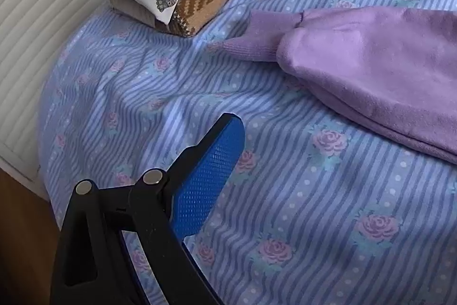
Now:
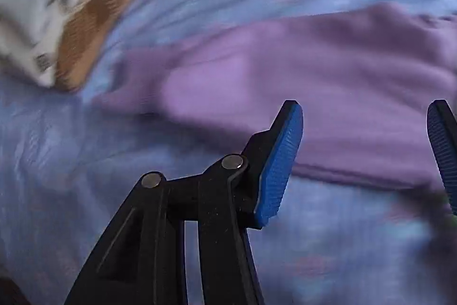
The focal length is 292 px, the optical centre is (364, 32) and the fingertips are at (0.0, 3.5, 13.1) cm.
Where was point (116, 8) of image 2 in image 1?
out of view
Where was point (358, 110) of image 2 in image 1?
out of view
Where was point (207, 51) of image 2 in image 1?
[329, 22]
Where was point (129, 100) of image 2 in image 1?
[246, 49]
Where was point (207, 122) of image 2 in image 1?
[321, 78]
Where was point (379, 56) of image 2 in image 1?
out of view
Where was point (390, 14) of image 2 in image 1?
out of view
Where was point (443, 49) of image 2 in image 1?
out of view
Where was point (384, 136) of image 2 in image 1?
out of view
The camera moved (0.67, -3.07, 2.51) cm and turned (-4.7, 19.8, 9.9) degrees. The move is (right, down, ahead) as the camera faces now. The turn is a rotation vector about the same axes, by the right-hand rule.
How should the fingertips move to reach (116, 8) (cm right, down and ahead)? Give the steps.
In image 1: out of view, so can't triangulate
Estimated depth ≈ 21.3 cm
Right of the camera ≈ -24.9 cm
Down from the camera ≈ -2.4 cm
From the fingertips = (right, down, depth) - fingertips = (-24.9, -2.4, 21.3) - (0.0, 3.5, 13.1) = (-24.9, -5.9, 8.2) cm
Between the fingers? no
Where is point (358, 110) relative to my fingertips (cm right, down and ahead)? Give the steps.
In image 1: out of view, so can't triangulate
Estimated depth ≈ 20.2 cm
Right of the camera = (x - centre x) * depth / focal length = (358 - 364) * 20.2 / 292 = -0.4 cm
Down from the camera = (y - centre y) * depth / focal length = (110 - 32) * 20.2 / 292 = 5.4 cm
From the fingertips = (right, down, depth) - fingertips = (-0.4, 5.4, 20.2) - (0.0, 3.5, 13.1) = (-0.4, 1.9, 7.1) cm
Between the fingers? no
